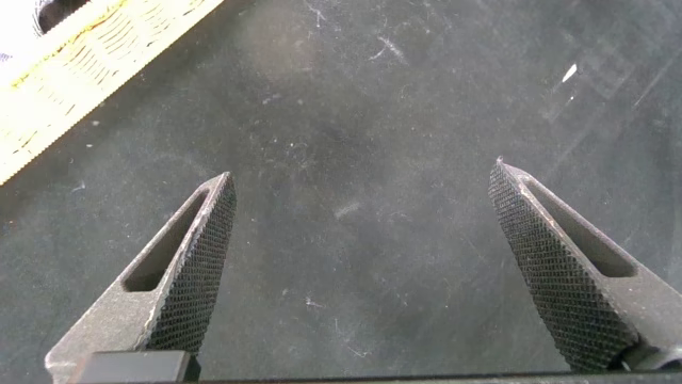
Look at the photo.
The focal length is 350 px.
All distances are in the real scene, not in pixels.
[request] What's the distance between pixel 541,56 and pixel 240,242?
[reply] roughly 0.303 meters
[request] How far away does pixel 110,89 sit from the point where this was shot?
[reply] Looks like 0.255 meters.
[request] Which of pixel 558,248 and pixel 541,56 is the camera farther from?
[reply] Pixel 541,56 is the farther one.
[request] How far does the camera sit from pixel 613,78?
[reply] It's roughly 0.309 meters from the lens.
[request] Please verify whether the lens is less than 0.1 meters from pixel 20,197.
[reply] Nope.
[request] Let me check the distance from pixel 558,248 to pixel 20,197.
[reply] Looks like 0.314 meters.
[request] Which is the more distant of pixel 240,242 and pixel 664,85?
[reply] Pixel 664,85 is deeper.
